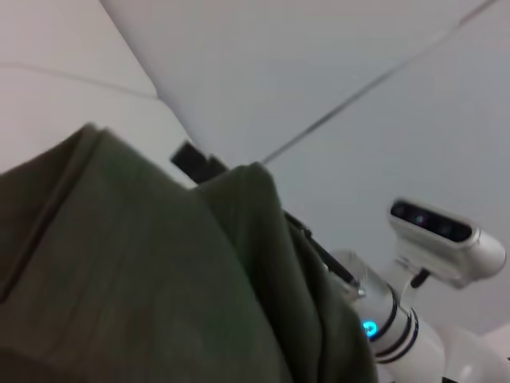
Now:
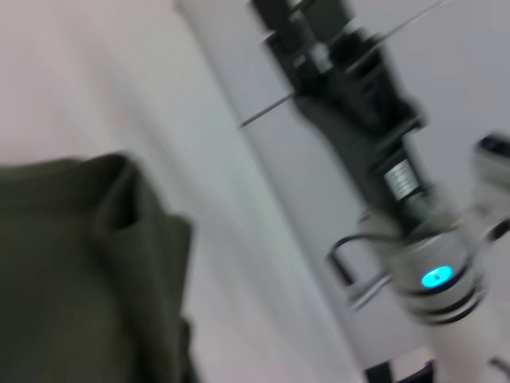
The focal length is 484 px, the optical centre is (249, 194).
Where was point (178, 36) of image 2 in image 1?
[164, 118]
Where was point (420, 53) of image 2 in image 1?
[377, 114]
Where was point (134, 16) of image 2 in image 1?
[124, 114]
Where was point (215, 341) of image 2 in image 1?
out of view
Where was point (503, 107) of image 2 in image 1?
[455, 155]
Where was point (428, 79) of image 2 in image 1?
[387, 136]
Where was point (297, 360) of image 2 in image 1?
out of view
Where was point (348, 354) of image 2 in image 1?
out of view
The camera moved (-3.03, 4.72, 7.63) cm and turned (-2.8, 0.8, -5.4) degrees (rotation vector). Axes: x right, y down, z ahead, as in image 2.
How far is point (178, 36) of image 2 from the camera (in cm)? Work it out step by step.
Same point in image 1: (164, 118)
Lens distortion: small
With the camera's turn undone = (164, 118) rotated by (2.8, -0.8, 5.4) degrees = (165, 85)
Parallax in y = 85 - 36 = 49 px
Pixels from centre = 85 - 194 = -109 px
Depth = (focal length · move down - pixels from centre · move ahead) / parallax = (484 · 4.72 - (-109) · 7.63) / 49 = (2284.48 - (-831.67)) / 49 = 3116.15 / 49 = 63.6 cm
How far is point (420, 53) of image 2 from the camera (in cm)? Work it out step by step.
Same point in image 1: (377, 114)
Lens distortion: small
With the camera's turn undone = (377, 114) rotated by (2.8, -0.8, 5.4) degrees = (379, 102)
Parallax in y = 102 - 53 = 49 px
Pixels from centre = 102 - 194 = -92 px
Depth = (focal length · move down - pixels from centre · move ahead) / parallax = (484 · 4.72 - (-92) · 7.63) / 49 = (2284.48 - (-701.96)) / 49 = 2986.44 / 49 = 60.9 cm
